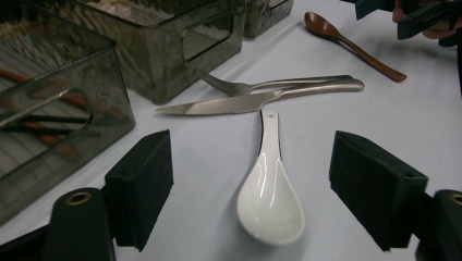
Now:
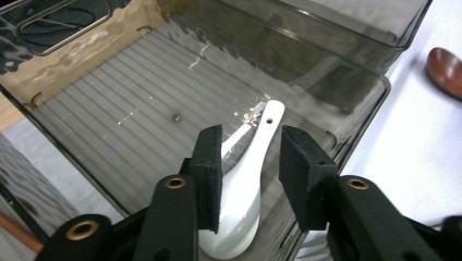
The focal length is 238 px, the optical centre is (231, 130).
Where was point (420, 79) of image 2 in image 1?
[300, 29]
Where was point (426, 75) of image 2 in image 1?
[307, 29]
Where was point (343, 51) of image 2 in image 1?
out of view
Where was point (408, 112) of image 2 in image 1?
[290, 41]
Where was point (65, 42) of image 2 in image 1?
out of view
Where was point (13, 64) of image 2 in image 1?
out of view
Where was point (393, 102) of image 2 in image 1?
[282, 37]
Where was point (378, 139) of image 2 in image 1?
[268, 51]
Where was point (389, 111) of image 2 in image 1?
[278, 40]
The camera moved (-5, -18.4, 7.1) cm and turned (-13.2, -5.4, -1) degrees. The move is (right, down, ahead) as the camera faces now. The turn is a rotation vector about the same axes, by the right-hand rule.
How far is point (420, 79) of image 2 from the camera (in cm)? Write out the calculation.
In image 1: (300, 29)
Lens distortion: small
Corrected for the turn = (300, 29) rotated by (13.2, 5.4, 1) degrees = (340, -48)
Disparity in y = -48 − 79 = -127 px
Pixels from centre = -48 − 130 = -178 px
Depth = (focal length × move down − pixels from centre × move ahead) / disparity = (238 × (-18.4) − (-178) × 7.1) / (-127) = (-4379.2 − (-1263.8)) / (-127) = -3115.4 / (-127) = 24.5 cm
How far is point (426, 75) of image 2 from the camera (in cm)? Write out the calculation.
In image 1: (307, 29)
Lens distortion: small
Corrected for the turn = (307, 29) rotated by (13.2, 5.4, 1) degrees = (348, -48)
Disparity in y = -48 − 75 = -123 px
Pixels from centre = -48 − 130 = -178 px
Depth = (focal length × move down − pixels from centre × move ahead) / disparity = (238 × (-18.4) − (-178) × 7.1) / (-123) = (-4379.2 − (-1263.8)) / (-123) = -3115.4 / (-123) = 25.3 cm
